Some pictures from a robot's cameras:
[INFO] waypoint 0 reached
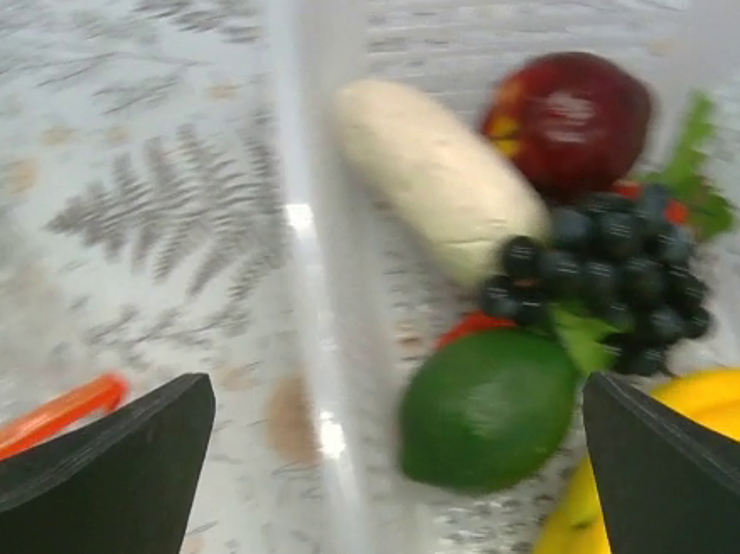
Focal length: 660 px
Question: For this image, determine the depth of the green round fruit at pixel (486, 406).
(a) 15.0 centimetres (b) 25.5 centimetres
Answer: b

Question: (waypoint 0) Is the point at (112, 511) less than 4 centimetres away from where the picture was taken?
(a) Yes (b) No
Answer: b

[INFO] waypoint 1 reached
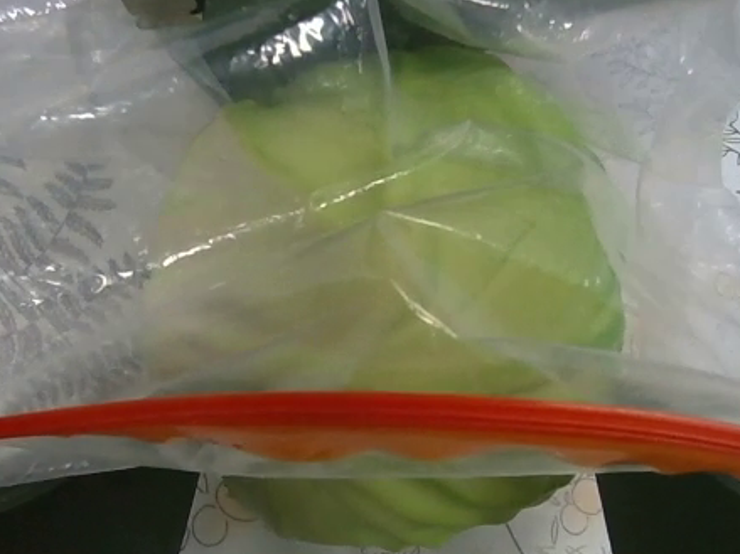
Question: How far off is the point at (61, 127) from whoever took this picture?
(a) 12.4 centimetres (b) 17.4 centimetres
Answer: b

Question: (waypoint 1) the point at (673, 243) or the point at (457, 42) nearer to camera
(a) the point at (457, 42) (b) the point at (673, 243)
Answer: a

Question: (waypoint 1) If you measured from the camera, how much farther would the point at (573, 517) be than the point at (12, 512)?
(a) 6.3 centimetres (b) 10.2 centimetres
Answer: b

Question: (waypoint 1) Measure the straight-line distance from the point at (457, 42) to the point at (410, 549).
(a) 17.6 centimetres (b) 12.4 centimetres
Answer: b

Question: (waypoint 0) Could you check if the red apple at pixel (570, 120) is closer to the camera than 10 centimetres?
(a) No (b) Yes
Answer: a

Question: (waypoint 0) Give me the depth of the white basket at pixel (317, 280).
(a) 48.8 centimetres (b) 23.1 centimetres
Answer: b

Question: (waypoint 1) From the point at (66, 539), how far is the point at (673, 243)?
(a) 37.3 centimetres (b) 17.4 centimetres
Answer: b

